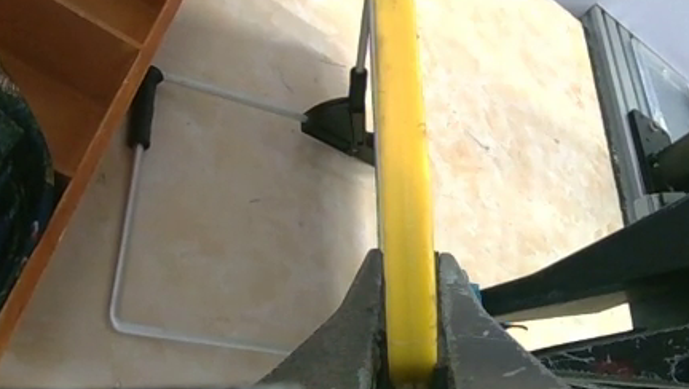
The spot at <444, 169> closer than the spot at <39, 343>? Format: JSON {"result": false}
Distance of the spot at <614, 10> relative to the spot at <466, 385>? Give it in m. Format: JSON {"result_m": 0.954}
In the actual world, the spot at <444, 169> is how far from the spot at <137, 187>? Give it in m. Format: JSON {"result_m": 0.240}
